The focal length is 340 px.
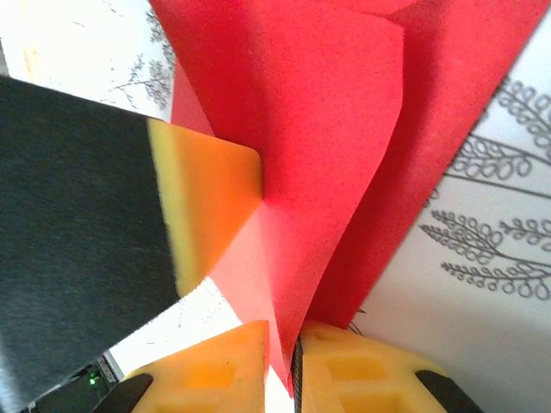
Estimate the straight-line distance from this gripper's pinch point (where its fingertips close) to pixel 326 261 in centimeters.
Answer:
2.8

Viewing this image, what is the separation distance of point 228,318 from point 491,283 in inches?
3.83

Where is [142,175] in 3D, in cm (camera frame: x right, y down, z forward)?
(-2.3, -0.5, 5.8)

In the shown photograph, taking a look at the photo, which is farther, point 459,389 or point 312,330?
point 312,330

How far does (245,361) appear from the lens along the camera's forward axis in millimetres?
67

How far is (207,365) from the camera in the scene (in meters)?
0.069

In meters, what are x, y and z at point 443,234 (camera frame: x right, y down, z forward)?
(0.030, 0.005, 0.061)

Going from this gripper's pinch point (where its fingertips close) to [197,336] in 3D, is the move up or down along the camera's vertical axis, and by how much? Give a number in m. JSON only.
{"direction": "down", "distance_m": 0.026}

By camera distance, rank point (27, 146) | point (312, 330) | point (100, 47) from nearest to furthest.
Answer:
point (27, 146), point (312, 330), point (100, 47)

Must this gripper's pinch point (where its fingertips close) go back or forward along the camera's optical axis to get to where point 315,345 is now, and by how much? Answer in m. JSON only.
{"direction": "back", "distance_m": 0.020}

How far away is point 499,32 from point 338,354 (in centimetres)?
6.3

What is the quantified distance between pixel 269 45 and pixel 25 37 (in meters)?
0.326

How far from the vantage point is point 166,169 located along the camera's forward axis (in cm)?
6.0

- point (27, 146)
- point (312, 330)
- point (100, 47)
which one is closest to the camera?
point (27, 146)

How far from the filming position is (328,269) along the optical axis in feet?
0.267

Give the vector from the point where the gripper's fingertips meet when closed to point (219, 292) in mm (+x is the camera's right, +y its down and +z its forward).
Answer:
(-24, -2, 37)

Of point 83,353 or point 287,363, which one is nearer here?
point 83,353

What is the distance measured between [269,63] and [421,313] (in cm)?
6.5

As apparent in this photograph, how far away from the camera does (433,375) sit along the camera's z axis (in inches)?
2.41

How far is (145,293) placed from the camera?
0.206 ft

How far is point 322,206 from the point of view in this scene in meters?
0.078

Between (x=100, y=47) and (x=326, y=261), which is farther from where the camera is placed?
(x=100, y=47)

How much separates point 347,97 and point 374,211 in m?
0.024

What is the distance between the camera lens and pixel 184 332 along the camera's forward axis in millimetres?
169

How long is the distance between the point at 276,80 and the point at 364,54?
0.024 m

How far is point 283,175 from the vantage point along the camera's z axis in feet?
0.278

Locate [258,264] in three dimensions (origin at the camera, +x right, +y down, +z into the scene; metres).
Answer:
(-0.006, 0.018, 0.103)
